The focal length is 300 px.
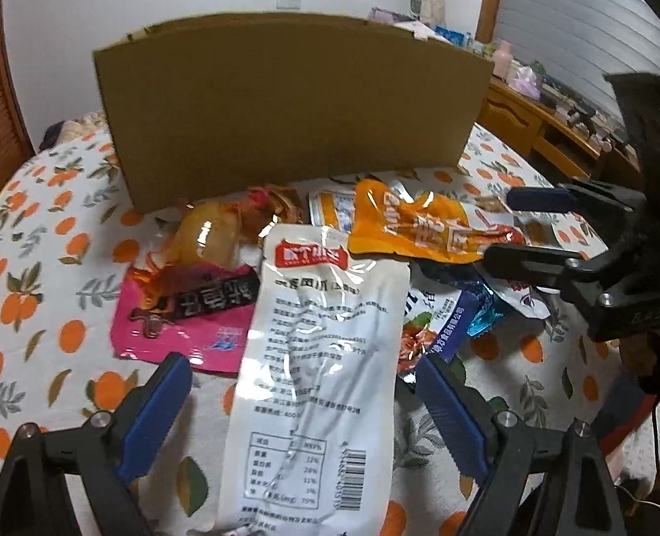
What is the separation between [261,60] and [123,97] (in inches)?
3.18

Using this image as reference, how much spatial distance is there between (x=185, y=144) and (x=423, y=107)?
18.1cm

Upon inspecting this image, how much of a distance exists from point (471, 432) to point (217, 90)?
19.4cm

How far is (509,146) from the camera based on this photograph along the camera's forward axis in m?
1.150

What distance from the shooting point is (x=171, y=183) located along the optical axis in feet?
0.578

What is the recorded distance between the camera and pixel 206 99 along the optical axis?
0.143 meters

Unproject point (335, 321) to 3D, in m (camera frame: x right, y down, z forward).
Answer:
(0.002, 0.022, 0.126)

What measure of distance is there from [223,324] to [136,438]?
0.079 meters

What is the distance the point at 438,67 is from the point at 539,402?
0.781 feet

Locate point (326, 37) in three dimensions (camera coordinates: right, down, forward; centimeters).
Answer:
(0.1, -13.5, 14.0)

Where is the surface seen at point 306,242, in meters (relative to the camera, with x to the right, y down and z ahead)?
(-0.012, -0.013, 0.155)

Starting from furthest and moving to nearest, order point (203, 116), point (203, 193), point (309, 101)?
point (203, 193) → point (309, 101) → point (203, 116)

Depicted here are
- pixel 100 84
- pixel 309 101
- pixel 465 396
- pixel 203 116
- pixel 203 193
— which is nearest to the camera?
pixel 465 396

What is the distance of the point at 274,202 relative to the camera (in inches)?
6.77

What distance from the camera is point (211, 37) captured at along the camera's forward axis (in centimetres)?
11.4

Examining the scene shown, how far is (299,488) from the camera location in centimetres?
8.3

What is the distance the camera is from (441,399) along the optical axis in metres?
0.090

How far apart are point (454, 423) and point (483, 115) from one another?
1.573 metres

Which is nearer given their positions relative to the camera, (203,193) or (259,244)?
(259,244)

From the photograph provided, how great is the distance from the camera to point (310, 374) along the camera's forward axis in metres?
0.110

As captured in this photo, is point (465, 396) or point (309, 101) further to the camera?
point (309, 101)

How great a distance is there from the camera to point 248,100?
0.155 meters

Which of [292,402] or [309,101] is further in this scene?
[309,101]
